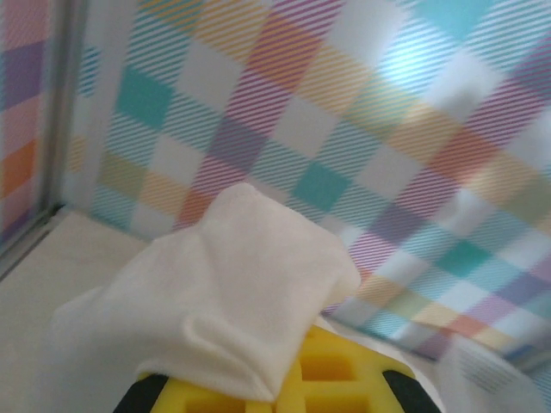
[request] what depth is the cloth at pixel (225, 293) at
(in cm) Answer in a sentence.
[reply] It's roughly 8.0 cm from the lens.
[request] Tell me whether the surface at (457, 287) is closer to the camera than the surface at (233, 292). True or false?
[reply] False.
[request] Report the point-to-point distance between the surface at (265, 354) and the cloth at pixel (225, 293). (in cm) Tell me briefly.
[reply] Straight line: 1.8 cm.
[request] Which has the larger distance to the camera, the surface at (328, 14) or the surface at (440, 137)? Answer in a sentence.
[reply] The more distant is the surface at (440, 137).
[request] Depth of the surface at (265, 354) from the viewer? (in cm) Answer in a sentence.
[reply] The surface at (265, 354) sits about 6.8 cm away.
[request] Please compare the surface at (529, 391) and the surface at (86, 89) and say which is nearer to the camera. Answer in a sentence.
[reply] The closer one is the surface at (86, 89).
